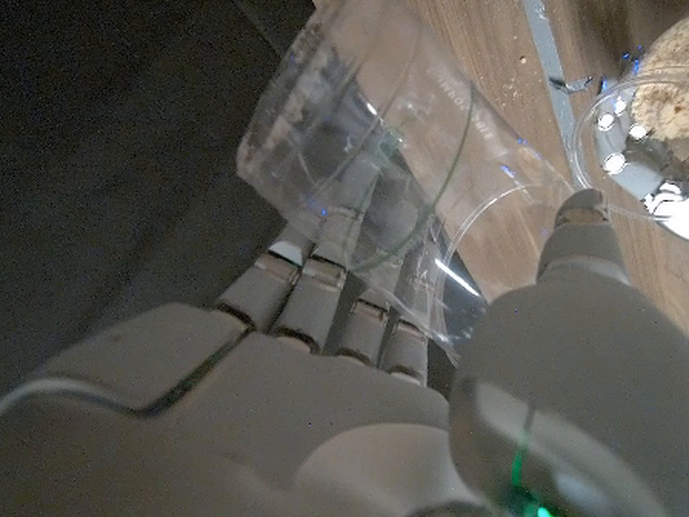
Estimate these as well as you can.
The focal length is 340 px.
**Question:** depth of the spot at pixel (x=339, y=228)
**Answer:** 0.108m

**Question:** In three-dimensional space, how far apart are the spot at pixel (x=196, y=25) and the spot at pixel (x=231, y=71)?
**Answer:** 0.050m

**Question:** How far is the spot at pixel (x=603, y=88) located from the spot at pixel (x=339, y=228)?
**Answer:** 0.371m

